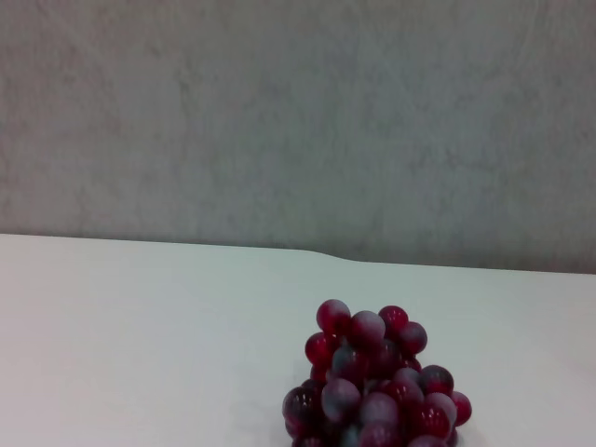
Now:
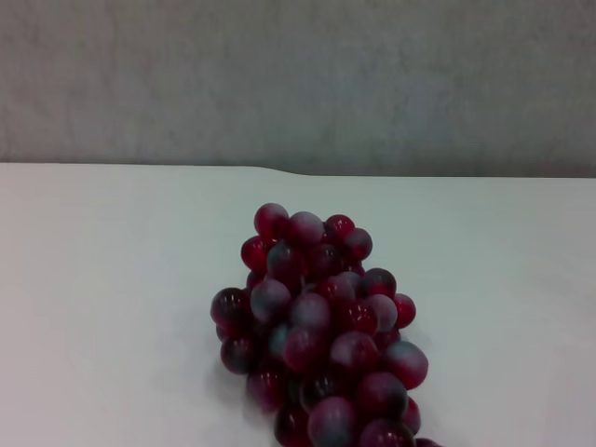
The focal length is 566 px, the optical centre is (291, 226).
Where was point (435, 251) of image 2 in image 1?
[484, 346]
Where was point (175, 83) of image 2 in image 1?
[237, 172]
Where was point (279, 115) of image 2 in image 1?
[331, 204]
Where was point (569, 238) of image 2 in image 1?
out of view
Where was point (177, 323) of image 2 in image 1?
[239, 405]
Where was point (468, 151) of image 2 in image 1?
[513, 245]
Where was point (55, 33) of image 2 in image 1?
[135, 126]
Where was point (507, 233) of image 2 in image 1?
[555, 330]
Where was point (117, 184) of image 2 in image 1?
[179, 263]
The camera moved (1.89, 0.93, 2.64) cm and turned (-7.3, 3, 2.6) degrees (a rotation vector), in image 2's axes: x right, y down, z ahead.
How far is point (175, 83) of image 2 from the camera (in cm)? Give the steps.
In image 1: (237, 172)
Lens distortion: small
With the camera's turn undone = (237, 172) rotated by (7.3, -3, -2.6) degrees = (201, 101)
Shift in x = 201 − 175 = 26 px
Pixels from centre = 201 − 291 = -90 px
Depth = (focal length × move right − pixels from centre × move ahead) / shift = (566 × 1.89 − (-90) × 2.64) / 26 = (1069.74 − (-237.6)) / 26 = 1307.34 / 26 = 50.3 cm
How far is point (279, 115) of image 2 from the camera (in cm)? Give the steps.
In image 1: (331, 204)
Lens distortion: small
With the camera's turn undone = (331, 204) rotated by (7.3, -3, -2.6) degrees = (299, 130)
Shift in x = 299 − 279 = 20 px
Pixels from centre = 299 − 291 = 8 px
Depth = (focal length × move right − pixels from centre × move ahead) / shift = (566 × 1.89 − 8 × 2.64) / 20 = (1069.74 − 21.12) / 20 = 1048.62 / 20 = 52.4 cm
